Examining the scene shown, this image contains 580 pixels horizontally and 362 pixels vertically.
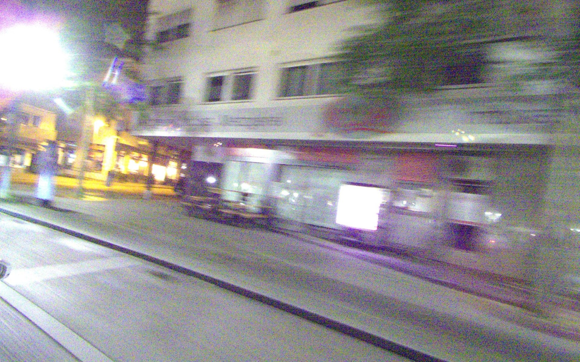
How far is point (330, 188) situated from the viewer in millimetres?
11046

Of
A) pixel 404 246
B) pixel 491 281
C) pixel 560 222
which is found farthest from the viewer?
pixel 404 246

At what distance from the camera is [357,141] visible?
9.23m

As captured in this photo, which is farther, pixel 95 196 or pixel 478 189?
pixel 95 196

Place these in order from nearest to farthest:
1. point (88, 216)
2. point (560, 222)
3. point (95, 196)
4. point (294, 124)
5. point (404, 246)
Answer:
point (560, 222) → point (88, 216) → point (404, 246) → point (294, 124) → point (95, 196)

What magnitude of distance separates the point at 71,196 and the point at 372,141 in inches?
477

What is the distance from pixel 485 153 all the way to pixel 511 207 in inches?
60.9

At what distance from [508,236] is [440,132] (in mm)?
3205

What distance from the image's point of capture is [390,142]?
344 inches

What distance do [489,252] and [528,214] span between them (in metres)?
1.34

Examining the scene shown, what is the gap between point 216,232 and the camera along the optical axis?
831 centimetres

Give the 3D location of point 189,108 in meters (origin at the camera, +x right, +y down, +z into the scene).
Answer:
(-4.56, -3.48, 13.40)

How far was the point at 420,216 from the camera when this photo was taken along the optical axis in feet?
29.7

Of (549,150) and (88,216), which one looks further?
(88,216)

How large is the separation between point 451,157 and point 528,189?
6.58ft

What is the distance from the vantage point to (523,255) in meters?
7.72

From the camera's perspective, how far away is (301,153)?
1139cm

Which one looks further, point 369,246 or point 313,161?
point 313,161

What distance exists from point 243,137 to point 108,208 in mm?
5270

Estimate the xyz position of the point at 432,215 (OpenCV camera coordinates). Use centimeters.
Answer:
(420, 76, 889)

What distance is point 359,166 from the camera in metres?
10.1

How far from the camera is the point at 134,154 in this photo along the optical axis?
40.0 meters

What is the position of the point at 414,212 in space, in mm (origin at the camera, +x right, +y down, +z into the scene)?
(3827, 690, 9222)
